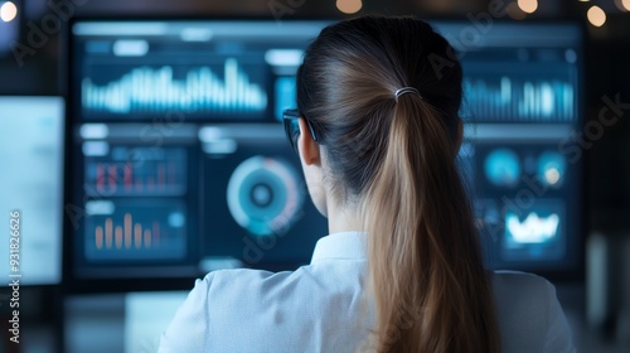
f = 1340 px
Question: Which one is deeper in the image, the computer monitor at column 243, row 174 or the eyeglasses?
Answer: computer monitor

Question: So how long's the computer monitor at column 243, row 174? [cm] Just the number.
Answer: 79

